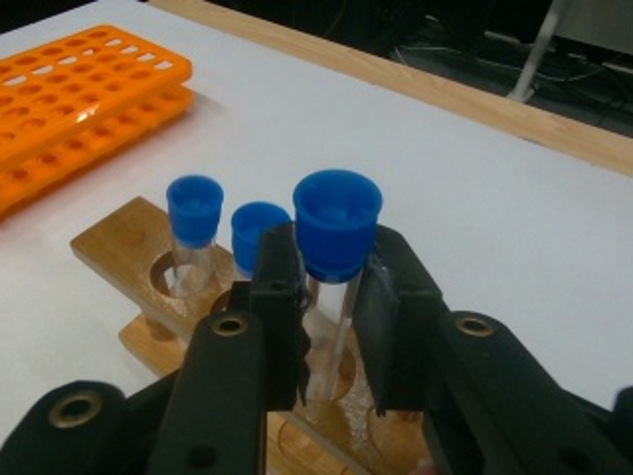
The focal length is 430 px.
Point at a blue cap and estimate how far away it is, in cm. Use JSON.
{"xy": [339, 200], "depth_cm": 8.0}
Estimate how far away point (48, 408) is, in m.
0.057
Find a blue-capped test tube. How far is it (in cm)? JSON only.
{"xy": [192, 192], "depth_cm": 12.9}
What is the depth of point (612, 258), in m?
0.272
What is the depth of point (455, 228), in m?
0.289
